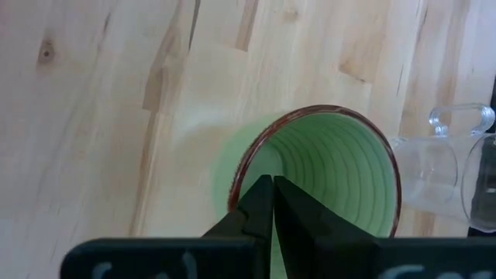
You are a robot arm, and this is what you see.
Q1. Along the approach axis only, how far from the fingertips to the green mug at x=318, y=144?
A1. ~2.0 inches

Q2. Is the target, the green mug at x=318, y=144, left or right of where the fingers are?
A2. Right

